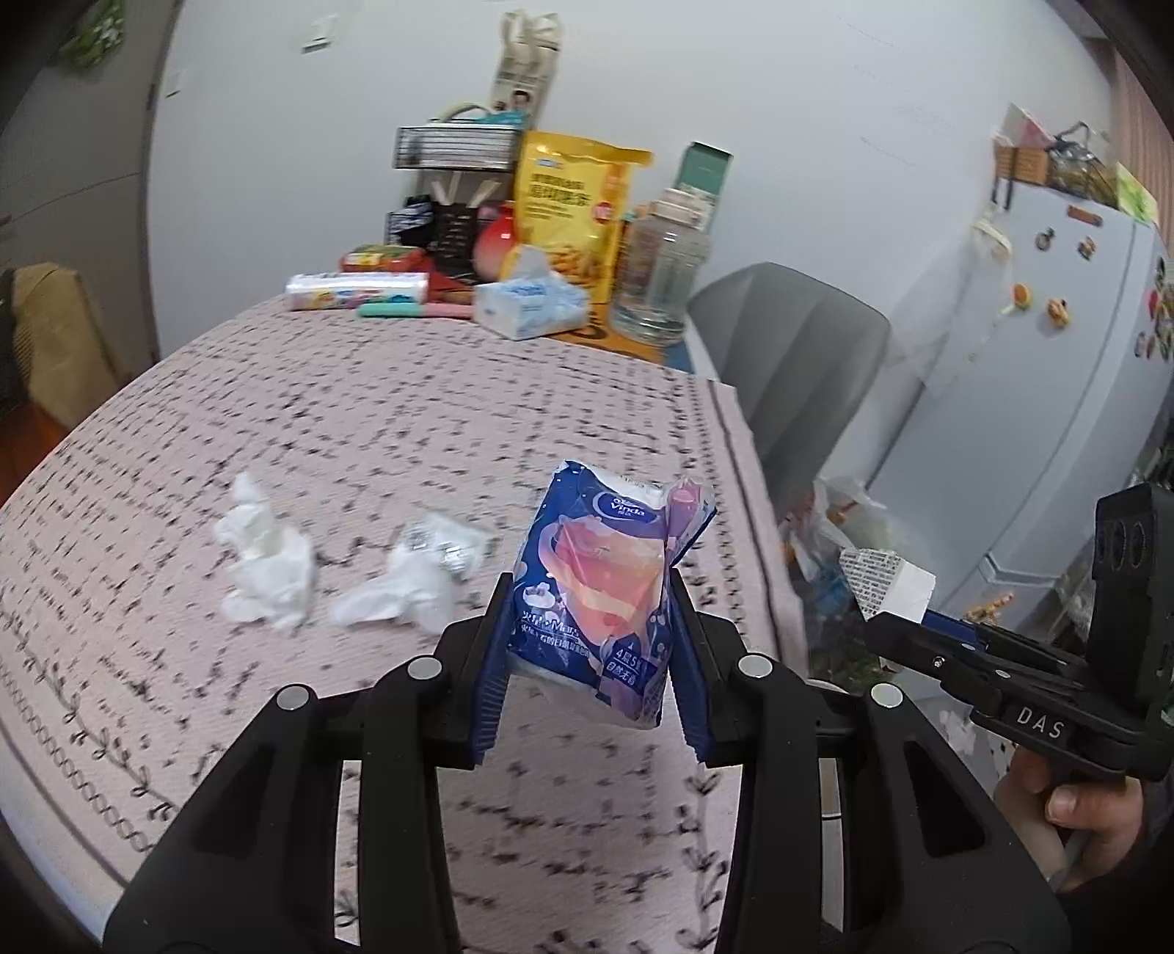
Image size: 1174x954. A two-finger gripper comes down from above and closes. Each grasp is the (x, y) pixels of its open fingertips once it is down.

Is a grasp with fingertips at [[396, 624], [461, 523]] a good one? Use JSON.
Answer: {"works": false, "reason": "finger_hits_object"}

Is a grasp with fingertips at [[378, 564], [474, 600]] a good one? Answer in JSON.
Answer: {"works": true}

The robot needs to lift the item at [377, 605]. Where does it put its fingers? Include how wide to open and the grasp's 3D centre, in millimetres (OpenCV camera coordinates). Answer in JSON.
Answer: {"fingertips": [[376, 567], [473, 613]], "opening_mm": 61, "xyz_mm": [-86, 62, 221]}

